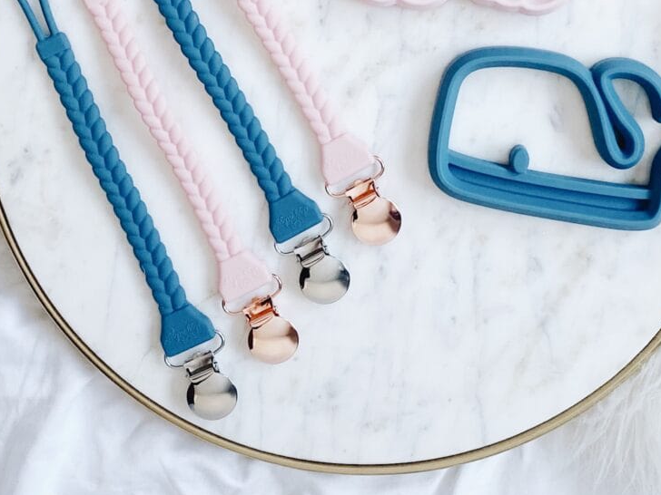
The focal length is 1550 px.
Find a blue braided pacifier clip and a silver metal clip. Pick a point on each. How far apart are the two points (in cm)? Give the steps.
Blue braided pacifier clip: at (123, 195), depth: about 67.4 cm
Silver metal clip: at (319, 267), depth: about 68.3 cm
Gap across the image: about 9.1 cm
Depth gap = 68.3 - 67.4 = 0.9 cm
Straight-line distance = sqrt(gap across the image^2 + depth gap^2) = sqrt(9.1^2 + 0.9^2) = 9.1 cm
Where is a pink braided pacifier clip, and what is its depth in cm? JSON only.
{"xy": [175, 144], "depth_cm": 67.1}
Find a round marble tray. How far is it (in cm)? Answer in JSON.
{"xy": [451, 266], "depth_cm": 69.0}
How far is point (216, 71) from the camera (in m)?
0.67
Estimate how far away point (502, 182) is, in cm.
67.9
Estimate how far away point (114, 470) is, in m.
0.72
